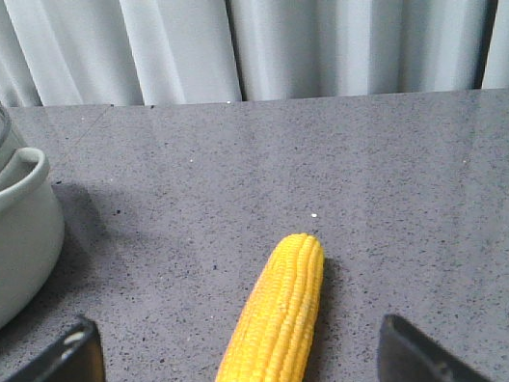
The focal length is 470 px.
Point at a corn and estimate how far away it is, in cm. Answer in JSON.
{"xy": [275, 333], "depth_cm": 28.9}
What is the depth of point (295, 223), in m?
0.438
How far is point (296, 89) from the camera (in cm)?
65.2
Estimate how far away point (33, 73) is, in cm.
72.4
